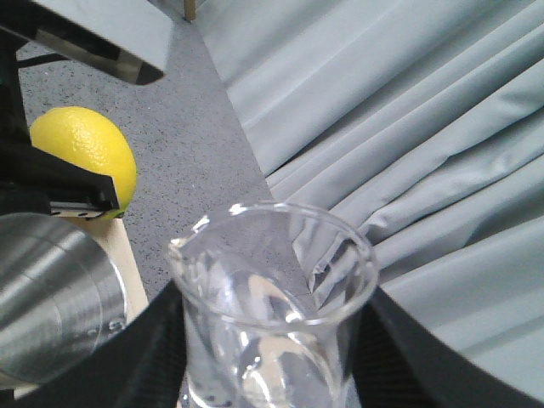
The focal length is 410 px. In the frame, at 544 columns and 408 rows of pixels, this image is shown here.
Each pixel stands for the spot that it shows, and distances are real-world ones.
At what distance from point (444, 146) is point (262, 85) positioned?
33.8cm

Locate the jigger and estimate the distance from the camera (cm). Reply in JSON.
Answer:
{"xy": [51, 297], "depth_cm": 11.9}

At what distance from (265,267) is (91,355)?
6.6cm

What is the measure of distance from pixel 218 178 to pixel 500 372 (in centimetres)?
42.9

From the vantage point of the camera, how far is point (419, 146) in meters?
0.56

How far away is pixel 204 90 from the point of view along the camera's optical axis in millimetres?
677

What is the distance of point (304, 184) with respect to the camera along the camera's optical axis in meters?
0.64

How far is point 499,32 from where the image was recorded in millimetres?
517

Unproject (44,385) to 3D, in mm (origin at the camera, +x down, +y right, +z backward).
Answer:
(30, -37, -67)

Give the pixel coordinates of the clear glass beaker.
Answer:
(272, 280)

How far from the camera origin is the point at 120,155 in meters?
0.29

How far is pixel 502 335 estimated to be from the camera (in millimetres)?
518

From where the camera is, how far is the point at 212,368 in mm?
100

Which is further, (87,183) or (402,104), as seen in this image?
(402,104)

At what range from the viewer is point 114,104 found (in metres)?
0.46

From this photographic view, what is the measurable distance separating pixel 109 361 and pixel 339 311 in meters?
0.05

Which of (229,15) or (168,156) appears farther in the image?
(229,15)

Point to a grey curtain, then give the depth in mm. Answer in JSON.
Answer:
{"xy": [408, 128], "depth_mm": 559}

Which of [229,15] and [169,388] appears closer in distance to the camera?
[169,388]

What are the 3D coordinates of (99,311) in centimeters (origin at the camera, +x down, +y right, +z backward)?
(3.4, -5.1, -12.2)
